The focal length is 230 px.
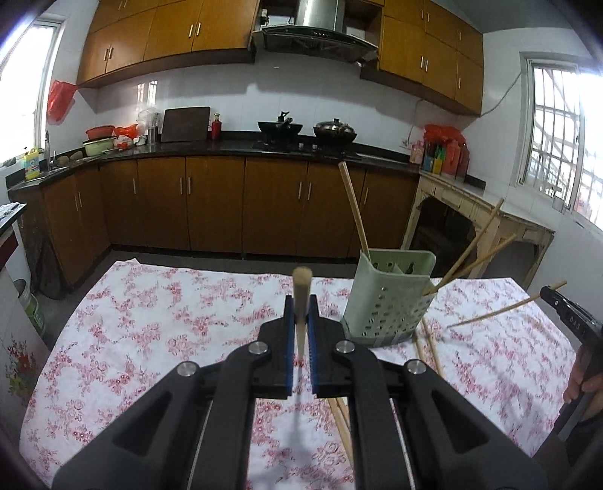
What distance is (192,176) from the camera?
1.282 meters

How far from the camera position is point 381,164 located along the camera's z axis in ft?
4.714

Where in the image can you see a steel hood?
(320, 22)

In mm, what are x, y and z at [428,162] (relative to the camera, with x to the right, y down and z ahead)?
(1157, -758, 1769)

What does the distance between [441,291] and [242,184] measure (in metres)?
1.220

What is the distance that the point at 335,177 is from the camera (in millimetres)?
1399

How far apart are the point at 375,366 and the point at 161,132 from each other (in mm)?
2115

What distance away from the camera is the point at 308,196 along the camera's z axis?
1443 millimetres

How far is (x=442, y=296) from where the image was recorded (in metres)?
0.467

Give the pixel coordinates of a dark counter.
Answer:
(241, 145)

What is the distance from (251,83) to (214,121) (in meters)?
0.431

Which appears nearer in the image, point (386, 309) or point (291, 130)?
point (386, 309)

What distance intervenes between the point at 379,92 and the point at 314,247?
147.0 cm

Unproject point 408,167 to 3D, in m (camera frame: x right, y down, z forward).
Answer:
(0.864, -0.629, 1.639)

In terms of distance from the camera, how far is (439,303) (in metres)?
0.441

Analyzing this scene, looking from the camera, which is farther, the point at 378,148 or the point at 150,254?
the point at 378,148

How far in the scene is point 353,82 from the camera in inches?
61.53

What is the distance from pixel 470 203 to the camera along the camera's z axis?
924mm

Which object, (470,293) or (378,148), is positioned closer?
(470,293)

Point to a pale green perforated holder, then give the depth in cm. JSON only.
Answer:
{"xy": [388, 301], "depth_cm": 28.5}
